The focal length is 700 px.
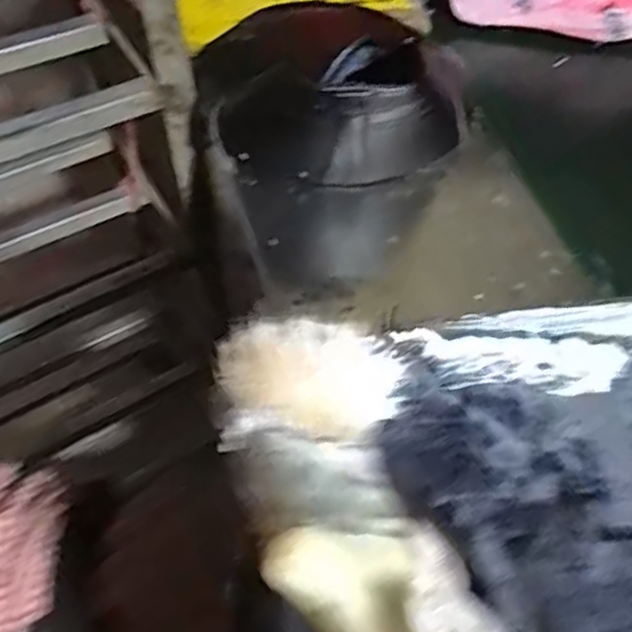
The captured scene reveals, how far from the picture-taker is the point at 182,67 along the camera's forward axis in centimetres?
54.9

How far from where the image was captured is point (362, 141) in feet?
1.554

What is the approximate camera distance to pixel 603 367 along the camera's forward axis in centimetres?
18.4

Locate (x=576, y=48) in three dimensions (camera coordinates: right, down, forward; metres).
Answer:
(0.275, -0.282, 0.717)

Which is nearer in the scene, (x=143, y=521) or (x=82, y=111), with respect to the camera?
(x=143, y=521)

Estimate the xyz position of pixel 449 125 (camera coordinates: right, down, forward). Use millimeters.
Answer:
(96, -137, 497)

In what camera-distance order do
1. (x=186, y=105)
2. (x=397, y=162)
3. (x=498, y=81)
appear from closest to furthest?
(x=397, y=162) < (x=186, y=105) < (x=498, y=81)

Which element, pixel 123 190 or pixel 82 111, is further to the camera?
pixel 123 190

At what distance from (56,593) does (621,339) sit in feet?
0.773

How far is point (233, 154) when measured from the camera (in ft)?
1.720

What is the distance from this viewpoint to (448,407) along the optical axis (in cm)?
20.7

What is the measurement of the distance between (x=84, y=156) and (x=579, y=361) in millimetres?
748

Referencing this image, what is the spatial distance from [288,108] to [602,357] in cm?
34.0

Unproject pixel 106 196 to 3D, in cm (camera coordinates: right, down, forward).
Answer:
(-22.3, -12.8, 76.3)

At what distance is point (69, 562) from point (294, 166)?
0.311m

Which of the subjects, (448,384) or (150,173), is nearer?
(448,384)

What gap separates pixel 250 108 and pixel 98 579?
0.322m

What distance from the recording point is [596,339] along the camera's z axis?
18.4cm

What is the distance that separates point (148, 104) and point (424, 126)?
224 mm

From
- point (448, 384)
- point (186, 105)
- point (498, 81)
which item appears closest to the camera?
point (448, 384)

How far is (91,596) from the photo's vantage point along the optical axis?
0.933 feet

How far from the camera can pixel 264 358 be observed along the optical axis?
0.179m

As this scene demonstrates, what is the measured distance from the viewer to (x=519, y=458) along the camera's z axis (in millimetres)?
208
